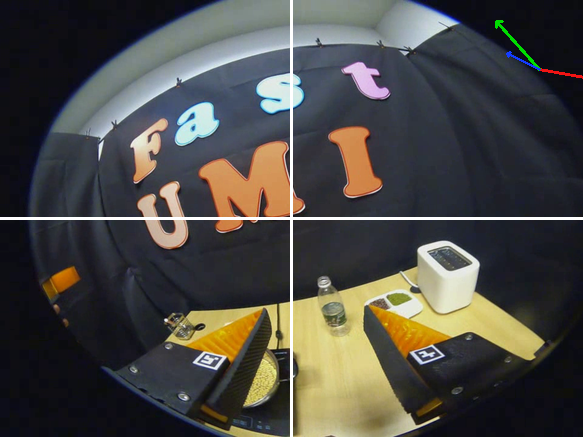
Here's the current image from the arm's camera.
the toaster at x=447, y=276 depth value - 0.315 m
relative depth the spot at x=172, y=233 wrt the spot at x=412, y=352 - 0.639 m
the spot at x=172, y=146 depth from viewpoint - 0.661 m
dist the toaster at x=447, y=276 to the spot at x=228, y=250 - 0.716 m
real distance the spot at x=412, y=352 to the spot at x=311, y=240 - 0.642 m
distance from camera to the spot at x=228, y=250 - 0.711 m
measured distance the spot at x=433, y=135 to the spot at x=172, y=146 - 1.113 m
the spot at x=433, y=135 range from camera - 0.595 m
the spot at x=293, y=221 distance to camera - 0.692 m
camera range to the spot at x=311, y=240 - 0.702 m
